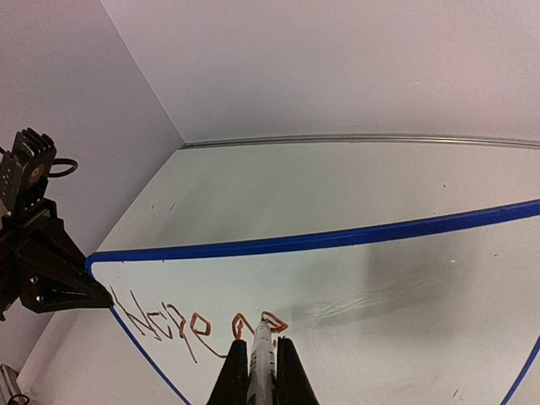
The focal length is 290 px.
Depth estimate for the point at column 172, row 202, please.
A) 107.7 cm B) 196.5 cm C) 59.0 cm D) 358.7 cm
C
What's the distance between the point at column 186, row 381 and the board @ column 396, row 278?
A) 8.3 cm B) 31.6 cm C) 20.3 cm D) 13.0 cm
C
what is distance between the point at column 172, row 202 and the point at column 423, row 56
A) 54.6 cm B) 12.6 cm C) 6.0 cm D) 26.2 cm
A
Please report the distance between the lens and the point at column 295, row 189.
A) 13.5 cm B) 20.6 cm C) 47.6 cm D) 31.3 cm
C
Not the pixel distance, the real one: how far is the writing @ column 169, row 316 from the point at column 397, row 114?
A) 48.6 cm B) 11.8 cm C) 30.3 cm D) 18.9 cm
A
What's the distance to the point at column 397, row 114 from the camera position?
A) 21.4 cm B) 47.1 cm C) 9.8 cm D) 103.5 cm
B
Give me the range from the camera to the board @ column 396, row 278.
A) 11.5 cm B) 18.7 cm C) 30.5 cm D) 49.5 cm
A
